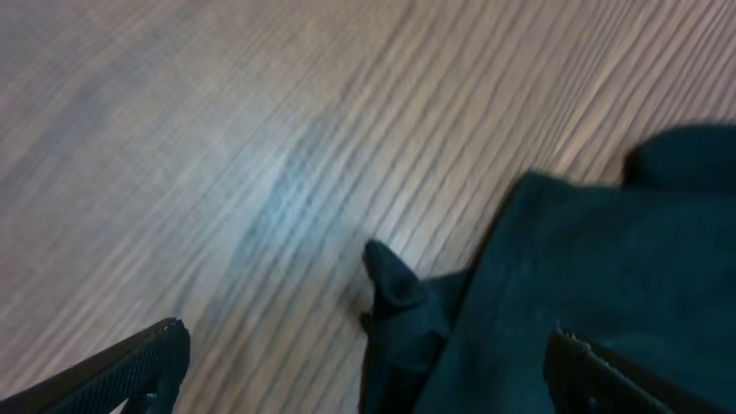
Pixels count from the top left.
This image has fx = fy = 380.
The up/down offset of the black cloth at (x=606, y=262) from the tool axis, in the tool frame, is 1.7 inches down.
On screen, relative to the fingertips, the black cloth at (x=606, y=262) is higher.
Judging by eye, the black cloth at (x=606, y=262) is 8.0 inches from the camera.
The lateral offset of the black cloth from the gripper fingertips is 5.1 inches right.
